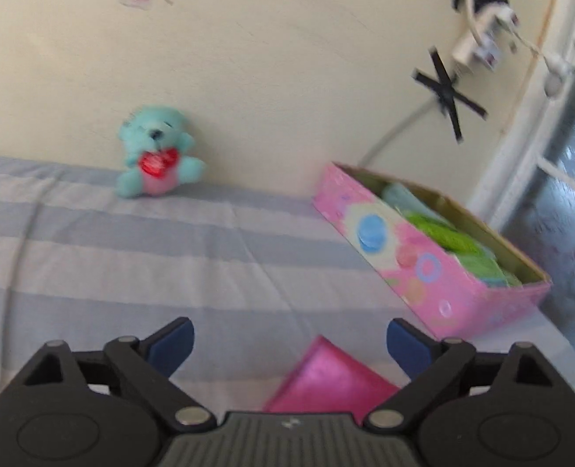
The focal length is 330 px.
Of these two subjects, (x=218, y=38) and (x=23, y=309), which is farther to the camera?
(x=218, y=38)

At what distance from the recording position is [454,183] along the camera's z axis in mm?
640

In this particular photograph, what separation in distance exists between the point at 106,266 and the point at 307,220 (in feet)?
0.890

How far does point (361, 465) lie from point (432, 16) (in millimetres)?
569

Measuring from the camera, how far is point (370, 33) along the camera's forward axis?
1.292ft

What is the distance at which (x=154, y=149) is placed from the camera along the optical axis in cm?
31.5

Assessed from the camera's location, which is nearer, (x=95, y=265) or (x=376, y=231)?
(x=95, y=265)

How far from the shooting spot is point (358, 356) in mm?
234

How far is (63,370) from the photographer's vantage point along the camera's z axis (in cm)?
6.8

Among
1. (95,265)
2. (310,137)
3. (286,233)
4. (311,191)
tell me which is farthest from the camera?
(311,191)

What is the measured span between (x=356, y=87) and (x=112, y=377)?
0.465 meters

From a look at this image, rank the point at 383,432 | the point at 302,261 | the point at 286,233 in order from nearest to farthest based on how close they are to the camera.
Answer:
the point at 383,432 < the point at 302,261 < the point at 286,233

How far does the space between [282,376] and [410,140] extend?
1.554 ft

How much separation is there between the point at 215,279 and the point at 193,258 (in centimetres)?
3.1

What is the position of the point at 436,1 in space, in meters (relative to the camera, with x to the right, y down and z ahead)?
(0.236, -0.373, 0.386)

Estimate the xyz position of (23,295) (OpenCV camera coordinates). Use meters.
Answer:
(-0.175, 0.039, 0.162)

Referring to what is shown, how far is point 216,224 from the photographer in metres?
0.336

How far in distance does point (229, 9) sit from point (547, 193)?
71.6 centimetres

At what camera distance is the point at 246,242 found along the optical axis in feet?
1.065

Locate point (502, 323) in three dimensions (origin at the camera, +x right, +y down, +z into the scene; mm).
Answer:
(267, 109, 333)

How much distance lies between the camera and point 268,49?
0.366 m

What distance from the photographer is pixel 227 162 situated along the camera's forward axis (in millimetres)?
436

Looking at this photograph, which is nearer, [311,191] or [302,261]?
[302,261]
